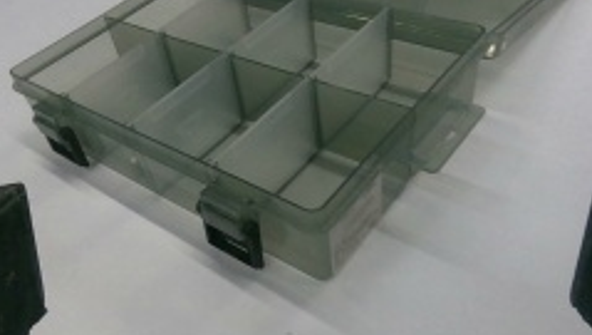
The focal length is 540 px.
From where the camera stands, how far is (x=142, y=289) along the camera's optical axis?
20.9cm

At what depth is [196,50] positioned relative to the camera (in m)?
0.27

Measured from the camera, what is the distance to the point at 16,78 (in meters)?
0.27

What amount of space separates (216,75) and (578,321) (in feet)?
0.58

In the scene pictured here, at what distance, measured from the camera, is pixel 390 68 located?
28.3 centimetres

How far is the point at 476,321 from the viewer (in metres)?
0.18

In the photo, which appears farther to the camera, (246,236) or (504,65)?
(504,65)

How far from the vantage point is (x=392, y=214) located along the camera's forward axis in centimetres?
22.4

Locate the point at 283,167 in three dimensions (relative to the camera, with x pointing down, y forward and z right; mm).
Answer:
(0, 235, -6)

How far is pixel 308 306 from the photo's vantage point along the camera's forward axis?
0.634 feet

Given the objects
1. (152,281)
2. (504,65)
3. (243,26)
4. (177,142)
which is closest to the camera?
(152,281)

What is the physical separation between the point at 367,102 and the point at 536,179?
78 mm

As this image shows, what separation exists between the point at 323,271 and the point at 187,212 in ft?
0.24

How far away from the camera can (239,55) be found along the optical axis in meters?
0.25

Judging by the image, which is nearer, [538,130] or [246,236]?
[246,236]

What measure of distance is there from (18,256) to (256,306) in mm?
128

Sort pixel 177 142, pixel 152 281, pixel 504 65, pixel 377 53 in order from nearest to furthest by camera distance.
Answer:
pixel 152 281 < pixel 177 142 < pixel 377 53 < pixel 504 65

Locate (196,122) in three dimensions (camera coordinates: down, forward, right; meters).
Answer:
(-0.021, 0.253, -0.047)

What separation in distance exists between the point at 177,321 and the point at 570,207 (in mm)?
158

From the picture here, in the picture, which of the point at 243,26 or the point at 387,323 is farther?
the point at 243,26

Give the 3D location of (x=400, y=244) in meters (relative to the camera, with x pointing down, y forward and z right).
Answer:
(0.030, 0.212, 0.040)

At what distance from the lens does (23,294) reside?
0.08 m

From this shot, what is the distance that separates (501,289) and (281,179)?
9.9cm
